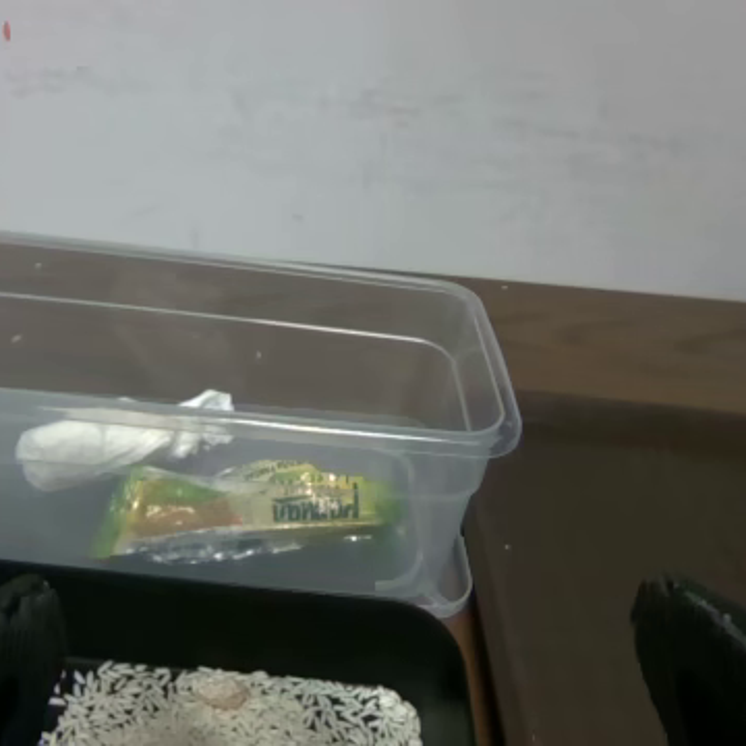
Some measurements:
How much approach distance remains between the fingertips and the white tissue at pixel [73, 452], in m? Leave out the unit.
0.141
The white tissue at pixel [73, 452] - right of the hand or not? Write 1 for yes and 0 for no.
0
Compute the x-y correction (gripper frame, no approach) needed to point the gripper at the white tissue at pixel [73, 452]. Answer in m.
0.102 left, then 0.065 down
